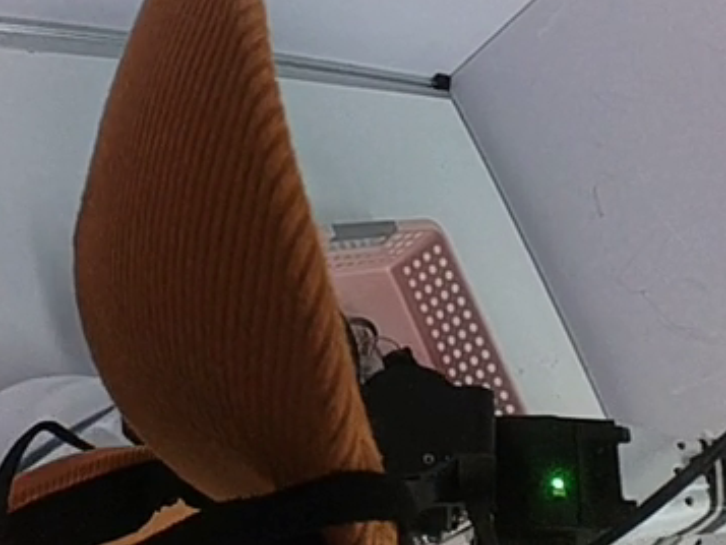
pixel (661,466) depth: 0.349 m
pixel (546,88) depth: 0.947 m
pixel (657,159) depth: 0.840 m
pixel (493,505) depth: 0.333 m
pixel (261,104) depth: 0.074 m
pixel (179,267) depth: 0.084 m
